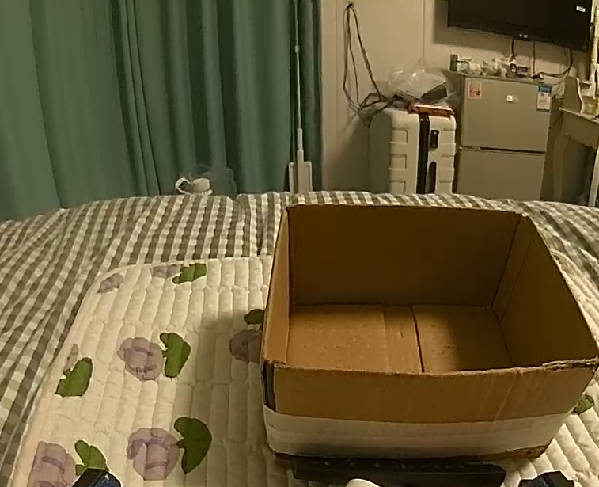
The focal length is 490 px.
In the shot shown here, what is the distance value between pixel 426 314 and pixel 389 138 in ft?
4.997

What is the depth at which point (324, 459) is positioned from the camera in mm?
300

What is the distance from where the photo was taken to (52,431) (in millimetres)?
285

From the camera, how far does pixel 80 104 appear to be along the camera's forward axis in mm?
1722

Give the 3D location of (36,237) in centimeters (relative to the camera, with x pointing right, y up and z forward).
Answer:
(-35.3, 2.1, 59.1)

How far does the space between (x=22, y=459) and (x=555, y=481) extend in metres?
0.299

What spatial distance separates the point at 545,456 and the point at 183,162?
222.8 centimetres

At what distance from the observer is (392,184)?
190.7 centimetres

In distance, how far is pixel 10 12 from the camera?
1.159m

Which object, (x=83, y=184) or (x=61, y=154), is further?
(x=83, y=184)

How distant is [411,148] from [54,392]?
1.711 m

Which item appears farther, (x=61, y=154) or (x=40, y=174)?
(x=61, y=154)

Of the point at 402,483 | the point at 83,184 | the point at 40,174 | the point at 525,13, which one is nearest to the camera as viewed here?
the point at 402,483

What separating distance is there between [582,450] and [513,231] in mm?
204

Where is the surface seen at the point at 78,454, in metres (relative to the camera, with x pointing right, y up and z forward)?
(-0.152, -0.135, 0.281)

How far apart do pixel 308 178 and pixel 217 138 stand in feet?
1.580

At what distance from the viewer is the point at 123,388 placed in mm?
359

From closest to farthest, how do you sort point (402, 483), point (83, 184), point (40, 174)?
point (402, 483), point (40, 174), point (83, 184)

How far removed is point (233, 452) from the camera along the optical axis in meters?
0.327

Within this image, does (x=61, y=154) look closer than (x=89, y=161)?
Yes

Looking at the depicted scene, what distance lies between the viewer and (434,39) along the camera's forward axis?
6.772 feet

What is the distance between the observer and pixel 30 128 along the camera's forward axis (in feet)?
4.382

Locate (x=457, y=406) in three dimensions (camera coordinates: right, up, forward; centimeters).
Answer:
(9.5, -9.6, 27.0)
